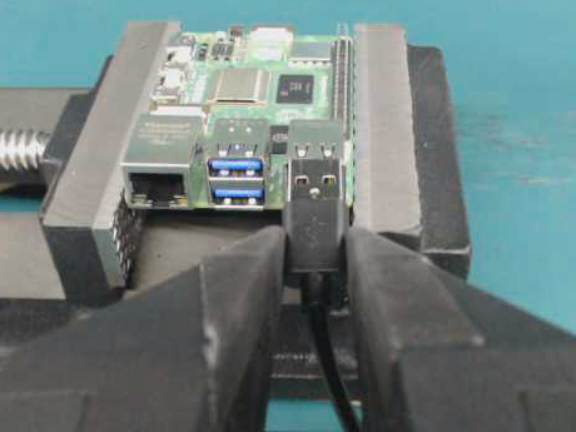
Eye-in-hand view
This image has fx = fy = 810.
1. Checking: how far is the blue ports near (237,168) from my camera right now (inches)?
7 inches.
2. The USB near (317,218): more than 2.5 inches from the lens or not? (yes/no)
yes
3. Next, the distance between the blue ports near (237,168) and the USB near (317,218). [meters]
Looks like 0.04 meters.
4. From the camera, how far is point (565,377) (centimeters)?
It's about 8 centimeters away.
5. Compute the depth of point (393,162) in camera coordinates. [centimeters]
That's 21 centimeters.
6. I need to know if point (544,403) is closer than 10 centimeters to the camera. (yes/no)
yes
